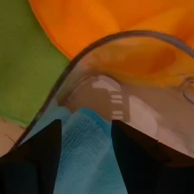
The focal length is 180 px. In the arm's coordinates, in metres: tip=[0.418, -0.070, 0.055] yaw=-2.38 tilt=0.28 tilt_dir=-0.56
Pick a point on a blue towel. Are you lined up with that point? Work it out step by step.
Blue towel: pixel (81, 156)
Where the gripper would land: (90, 123)
Error right in the picture ~ -0.006 m
Error up in the picture ~ -0.023 m
Picture right, in the arm's axes = (cos(yaw), sin(yaw)) = (cos(-2.38), sin(-2.38)) = (-0.724, -0.690)
Picture up, in the arm's axes = (-sin(yaw), cos(yaw)) = (0.690, -0.724)
Move = error right * picture right + error up * picture up = -0.006 * (-0.724, -0.690) + (-0.023) * (0.690, -0.724) = (-0.012, 0.021) m
Goal = tip + move = (0.418, -0.070) + (-0.012, 0.021) = (0.406, -0.049) m
Distance to move = sqrt((-0.012)**2 + 0.021**2) = 0.024 m
Lined up (within 0.02 m)? 0.024 >= 0.02, so no
